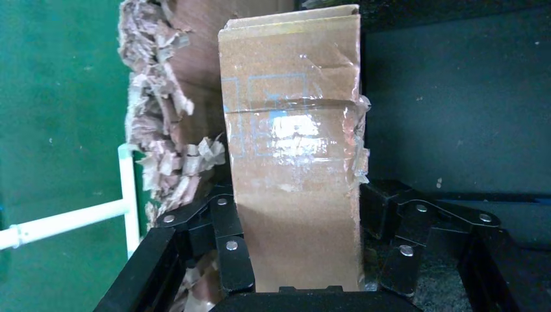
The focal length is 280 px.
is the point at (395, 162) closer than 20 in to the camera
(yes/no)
yes
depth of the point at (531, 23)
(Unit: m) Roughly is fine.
0.27 m
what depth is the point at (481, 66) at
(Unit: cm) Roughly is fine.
28 cm
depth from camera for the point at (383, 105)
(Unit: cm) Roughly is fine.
32 cm
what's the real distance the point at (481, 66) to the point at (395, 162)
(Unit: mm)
127 mm
